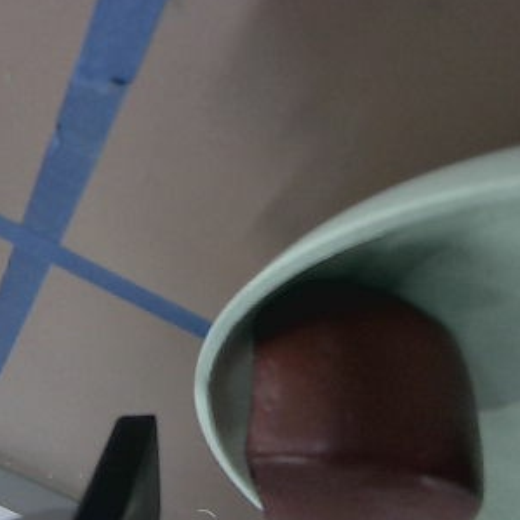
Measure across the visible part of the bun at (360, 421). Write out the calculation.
True span ≈ 4.2 cm
Edges: (247, 421), (477, 421)
Span in the image = 477 − 247 = 230 px
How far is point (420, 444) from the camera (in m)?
0.13
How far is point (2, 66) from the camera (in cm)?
14.5
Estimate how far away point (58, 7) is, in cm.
13.0
